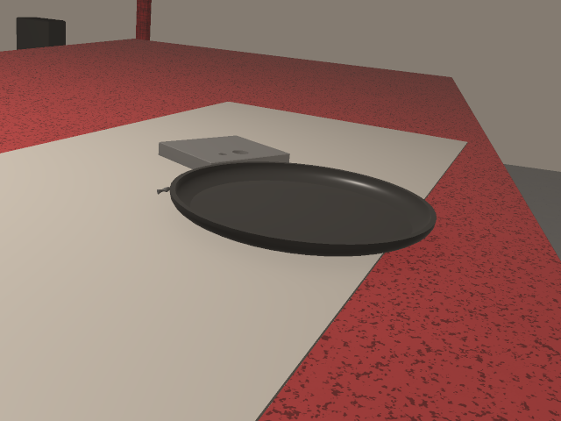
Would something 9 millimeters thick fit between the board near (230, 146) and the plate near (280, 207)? yes
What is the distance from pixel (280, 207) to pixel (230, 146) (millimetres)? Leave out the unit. 133
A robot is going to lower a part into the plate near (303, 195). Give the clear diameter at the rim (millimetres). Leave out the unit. 156
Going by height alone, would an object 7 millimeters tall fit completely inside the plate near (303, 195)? yes
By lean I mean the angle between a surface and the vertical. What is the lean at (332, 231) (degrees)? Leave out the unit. 90
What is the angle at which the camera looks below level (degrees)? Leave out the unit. 18
